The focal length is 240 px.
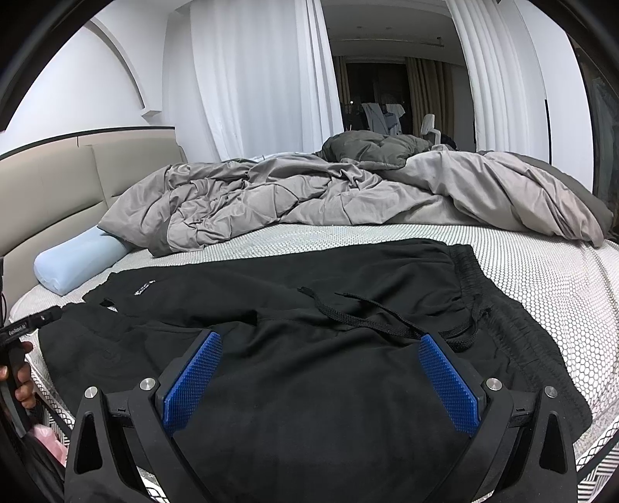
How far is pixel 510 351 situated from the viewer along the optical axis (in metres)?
0.152

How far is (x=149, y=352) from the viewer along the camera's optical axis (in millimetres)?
221

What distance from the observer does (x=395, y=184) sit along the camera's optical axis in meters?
0.636

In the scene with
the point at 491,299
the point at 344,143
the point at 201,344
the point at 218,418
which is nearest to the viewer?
the point at 201,344

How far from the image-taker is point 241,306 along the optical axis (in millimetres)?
307

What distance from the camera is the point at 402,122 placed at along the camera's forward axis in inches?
116.13

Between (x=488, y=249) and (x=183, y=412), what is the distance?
0.528 m

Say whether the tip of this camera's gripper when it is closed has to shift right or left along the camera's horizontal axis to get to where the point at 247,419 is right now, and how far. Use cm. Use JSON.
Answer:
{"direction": "left", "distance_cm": 5.6}

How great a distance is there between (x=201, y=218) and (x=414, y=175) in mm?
699

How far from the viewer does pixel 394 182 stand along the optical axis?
0.644 metres

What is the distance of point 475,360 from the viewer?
15.7 centimetres

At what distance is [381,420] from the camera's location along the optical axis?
5.57 inches

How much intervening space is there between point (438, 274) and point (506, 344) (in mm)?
146

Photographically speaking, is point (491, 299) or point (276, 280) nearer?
point (491, 299)

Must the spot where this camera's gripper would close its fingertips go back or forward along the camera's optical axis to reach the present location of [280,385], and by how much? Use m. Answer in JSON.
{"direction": "forward", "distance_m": 0.046}

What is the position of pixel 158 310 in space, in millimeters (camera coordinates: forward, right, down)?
(335, -279, 77)

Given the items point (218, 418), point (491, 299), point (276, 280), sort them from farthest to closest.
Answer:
point (276, 280), point (491, 299), point (218, 418)

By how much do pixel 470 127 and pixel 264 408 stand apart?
3.892m

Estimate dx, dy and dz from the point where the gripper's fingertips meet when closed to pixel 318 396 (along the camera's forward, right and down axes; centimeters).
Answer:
(3.8, -0.2, 6.6)

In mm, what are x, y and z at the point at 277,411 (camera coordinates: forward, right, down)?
(155, -32, 111)

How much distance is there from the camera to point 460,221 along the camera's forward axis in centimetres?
54.4

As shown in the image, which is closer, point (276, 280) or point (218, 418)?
point (218, 418)

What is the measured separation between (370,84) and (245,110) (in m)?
2.441

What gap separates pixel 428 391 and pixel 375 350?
6.6 centimetres

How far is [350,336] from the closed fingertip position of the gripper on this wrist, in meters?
0.096

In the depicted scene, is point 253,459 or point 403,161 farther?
point 403,161

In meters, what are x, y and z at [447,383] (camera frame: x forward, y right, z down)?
(0.077, 0.051, 0.047)
